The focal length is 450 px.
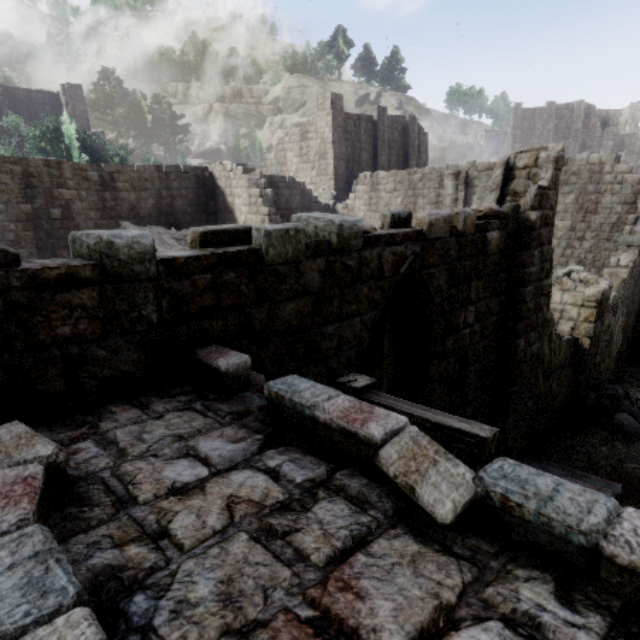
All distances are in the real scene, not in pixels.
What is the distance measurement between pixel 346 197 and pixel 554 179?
26007 millimetres

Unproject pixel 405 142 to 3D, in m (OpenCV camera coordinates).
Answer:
(7.01, -14.29, 38.42)

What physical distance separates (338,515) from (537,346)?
363 inches

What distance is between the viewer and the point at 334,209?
32750 millimetres

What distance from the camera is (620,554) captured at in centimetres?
157

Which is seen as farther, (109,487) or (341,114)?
(341,114)

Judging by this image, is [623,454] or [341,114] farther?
[341,114]

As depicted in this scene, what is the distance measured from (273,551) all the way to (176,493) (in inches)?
29.0

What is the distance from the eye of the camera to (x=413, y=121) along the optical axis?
38279mm

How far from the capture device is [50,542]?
169 centimetres

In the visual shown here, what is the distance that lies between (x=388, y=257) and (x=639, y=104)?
3695 inches

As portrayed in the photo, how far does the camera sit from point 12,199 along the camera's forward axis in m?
19.5

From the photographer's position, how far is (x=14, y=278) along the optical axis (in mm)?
3162

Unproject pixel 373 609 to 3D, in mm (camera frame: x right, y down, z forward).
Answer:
(206, 1106, 1624)

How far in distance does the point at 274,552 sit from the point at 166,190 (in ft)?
82.0

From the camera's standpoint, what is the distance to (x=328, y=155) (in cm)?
3239

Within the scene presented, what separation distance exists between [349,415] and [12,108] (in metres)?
54.4

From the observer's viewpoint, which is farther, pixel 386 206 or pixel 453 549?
pixel 386 206

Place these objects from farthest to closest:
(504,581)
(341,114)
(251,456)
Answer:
(341,114), (251,456), (504,581)

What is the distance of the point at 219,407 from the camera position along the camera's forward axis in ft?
11.4

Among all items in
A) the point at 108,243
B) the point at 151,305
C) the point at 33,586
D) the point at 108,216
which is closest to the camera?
the point at 33,586

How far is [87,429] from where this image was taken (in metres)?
3.19

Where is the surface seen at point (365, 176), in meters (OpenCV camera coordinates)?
(3.00, -9.15, 30.40)
